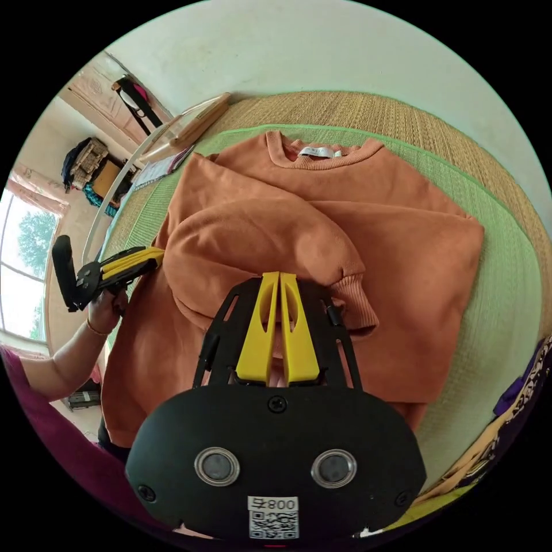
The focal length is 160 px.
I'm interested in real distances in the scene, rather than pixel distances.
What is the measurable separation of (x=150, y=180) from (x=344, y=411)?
0.732m

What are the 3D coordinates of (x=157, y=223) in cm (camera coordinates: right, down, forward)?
(-31.3, -14.4, 32.9)

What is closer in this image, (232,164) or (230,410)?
(230,410)

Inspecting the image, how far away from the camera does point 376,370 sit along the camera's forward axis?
13.4 cm

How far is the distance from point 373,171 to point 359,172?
0.022 metres

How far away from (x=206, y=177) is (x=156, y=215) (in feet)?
0.686

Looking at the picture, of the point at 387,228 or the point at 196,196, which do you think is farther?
the point at 196,196

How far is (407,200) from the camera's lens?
158 millimetres

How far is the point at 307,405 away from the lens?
0.143 ft

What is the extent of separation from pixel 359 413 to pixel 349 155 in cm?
29.2

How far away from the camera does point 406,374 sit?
120 millimetres

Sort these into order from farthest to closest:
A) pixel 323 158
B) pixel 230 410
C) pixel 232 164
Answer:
pixel 232 164 → pixel 323 158 → pixel 230 410

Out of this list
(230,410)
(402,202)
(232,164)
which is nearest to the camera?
(230,410)

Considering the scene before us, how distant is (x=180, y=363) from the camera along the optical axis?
222mm

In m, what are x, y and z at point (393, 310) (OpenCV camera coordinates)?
(0.122, 0.033, 0.143)

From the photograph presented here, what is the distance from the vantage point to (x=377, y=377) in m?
0.132

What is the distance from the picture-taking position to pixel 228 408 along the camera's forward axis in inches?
1.64

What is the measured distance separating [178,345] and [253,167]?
13.28 inches

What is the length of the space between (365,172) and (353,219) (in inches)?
3.54

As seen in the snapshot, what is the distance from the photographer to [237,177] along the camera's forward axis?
0.755 ft

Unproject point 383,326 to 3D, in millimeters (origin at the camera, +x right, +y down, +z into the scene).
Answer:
(110, 49, 143)

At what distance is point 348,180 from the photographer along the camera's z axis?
0.186m

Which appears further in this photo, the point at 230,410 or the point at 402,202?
the point at 402,202
